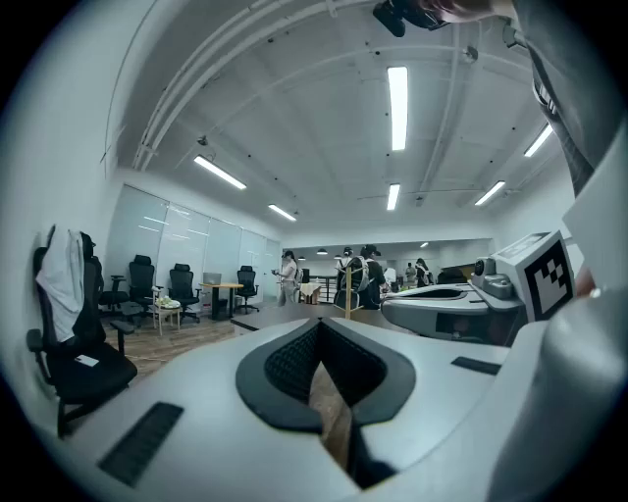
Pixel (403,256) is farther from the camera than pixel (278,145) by 8.1 ft.
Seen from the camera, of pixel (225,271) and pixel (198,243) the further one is pixel (225,271).
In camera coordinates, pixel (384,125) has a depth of 6.9 ft.
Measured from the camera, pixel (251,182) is 12.8 ft away.
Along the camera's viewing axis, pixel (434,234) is 13.6 ft out.
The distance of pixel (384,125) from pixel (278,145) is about 7.2 ft.
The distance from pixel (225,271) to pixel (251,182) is 8.5 ft.
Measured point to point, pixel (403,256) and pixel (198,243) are 21.8 ft apart.
